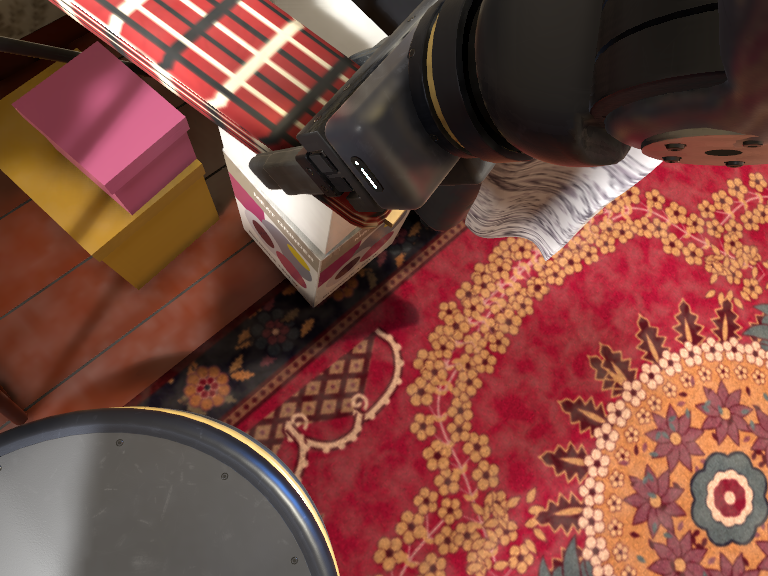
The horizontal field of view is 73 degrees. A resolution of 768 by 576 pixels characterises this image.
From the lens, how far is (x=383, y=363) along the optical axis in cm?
95.0

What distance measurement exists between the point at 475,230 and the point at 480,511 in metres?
0.502

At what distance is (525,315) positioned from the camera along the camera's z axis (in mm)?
1019

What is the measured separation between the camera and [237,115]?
292mm

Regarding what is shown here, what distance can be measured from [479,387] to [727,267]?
62.8 cm

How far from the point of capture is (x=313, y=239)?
659 mm

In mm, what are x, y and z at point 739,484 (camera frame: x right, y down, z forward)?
(689, 381, 1007)

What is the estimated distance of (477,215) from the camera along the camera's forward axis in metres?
0.722

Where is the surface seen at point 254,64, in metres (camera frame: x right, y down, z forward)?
(-0.074, -0.128, 0.297)

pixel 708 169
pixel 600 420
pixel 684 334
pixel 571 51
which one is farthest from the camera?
pixel 708 169

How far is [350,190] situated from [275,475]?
0.515 meters

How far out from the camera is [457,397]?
95.8 cm

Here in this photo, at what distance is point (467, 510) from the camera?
0.912m

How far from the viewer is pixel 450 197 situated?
2.729ft

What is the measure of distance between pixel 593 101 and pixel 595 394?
37.97 inches

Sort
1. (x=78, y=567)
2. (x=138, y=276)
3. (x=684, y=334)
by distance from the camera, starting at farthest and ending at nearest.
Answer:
(x=684, y=334) → (x=138, y=276) → (x=78, y=567)

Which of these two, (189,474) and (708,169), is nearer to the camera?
(189,474)

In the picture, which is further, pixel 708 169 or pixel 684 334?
pixel 708 169

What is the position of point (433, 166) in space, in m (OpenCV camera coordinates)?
(0.020, -0.050, 0.213)

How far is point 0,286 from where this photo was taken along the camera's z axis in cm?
87.8

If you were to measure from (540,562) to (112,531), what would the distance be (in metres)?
0.695

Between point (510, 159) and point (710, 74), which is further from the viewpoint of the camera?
point (510, 159)

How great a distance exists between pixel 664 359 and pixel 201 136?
101.4 centimetres
